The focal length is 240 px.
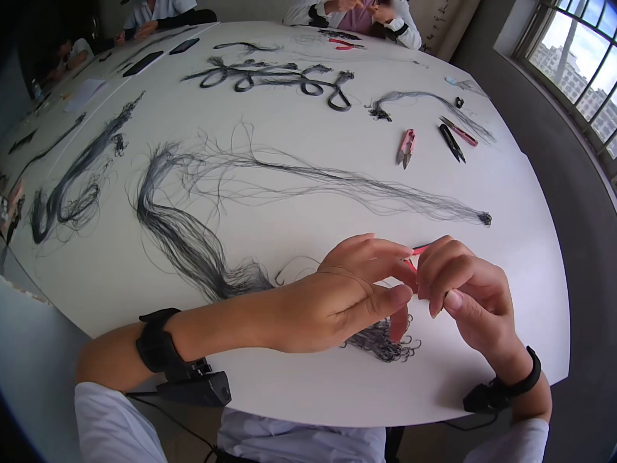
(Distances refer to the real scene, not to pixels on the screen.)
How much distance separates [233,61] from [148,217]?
47.7 centimetres

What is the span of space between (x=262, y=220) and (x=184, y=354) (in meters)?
0.170

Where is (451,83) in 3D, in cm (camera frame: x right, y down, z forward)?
(46.6, -50.2, 57.3)

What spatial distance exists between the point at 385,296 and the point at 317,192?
0.598ft

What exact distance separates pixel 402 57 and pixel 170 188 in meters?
0.823

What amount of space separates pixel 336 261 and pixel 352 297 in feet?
0.159

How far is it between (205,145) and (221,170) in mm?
65

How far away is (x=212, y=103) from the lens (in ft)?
1.205

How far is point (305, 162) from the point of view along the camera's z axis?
31.4 cm

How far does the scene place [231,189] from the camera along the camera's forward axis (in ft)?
0.940

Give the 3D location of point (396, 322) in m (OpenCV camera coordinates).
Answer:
(0.069, 0.072, 0.169)

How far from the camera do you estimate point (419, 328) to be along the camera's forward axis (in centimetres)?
22.9

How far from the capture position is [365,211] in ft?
0.944

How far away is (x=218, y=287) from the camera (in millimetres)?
232

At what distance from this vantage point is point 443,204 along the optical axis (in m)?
0.308

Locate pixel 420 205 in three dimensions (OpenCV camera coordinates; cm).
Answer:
(15.4, -3.7, 30.1)

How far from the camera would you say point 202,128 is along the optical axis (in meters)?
0.333

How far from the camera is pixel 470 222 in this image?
0.988ft
